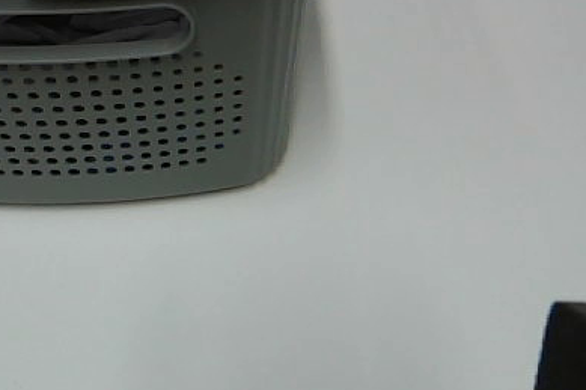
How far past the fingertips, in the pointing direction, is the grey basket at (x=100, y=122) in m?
about 0.267 m
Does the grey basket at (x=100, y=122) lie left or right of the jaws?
left
